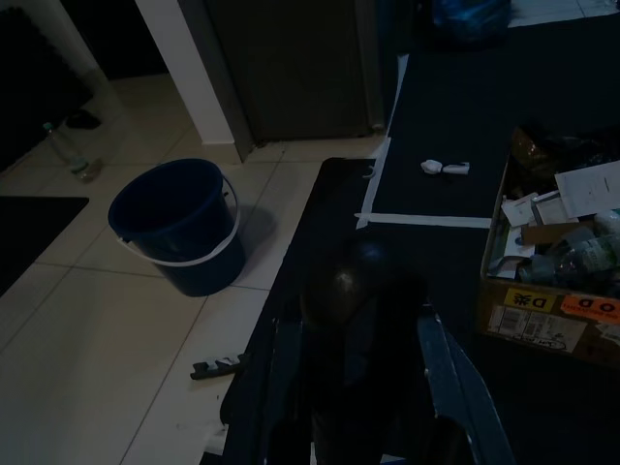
Operator: Estimate the true distance between the spot at (x=271, y=196) and the spot at (x=96, y=356). [centimetres] Roughly is fine. Spell it out.
Robot: fifty-nine centimetres
Operator: Between the spot at (x=96, y=356) and the spot at (x=77, y=246), what's closest to the camera?
Robot: the spot at (x=96, y=356)
Operator: How far is the spot at (x=208, y=93) away from the spot at (x=49, y=352)? [centimetres] Roughly is fine. Spell it out.
Robot: seventy-nine centimetres
Operator: From the camera, how far is the spot at (x=271, y=196)? [centimetres] Roughly is fine. Spell it out.
Robot: one hundred thirteen centimetres
Operator: The spot at (x=77, y=246) from the spot at (x=554, y=314), distance? [centimetres] Roughly is fine. Spell it out.
Robot: one hundred twenty-three centimetres
Operator: Between the spot at (x=554, y=314) and the spot at (x=208, y=93), which is further from where the shot was taken?
Robot: the spot at (x=208, y=93)
Operator: Find the depth of the spot at (x=212, y=450). [centimetres] Roughly is fine. Spell it out.
Robot: sixty-nine centimetres
Operator: Depth to the spot at (x=49, y=352), please. [centimetres] Roughly is fine. Spell it out.
Robot: ninety-one centimetres
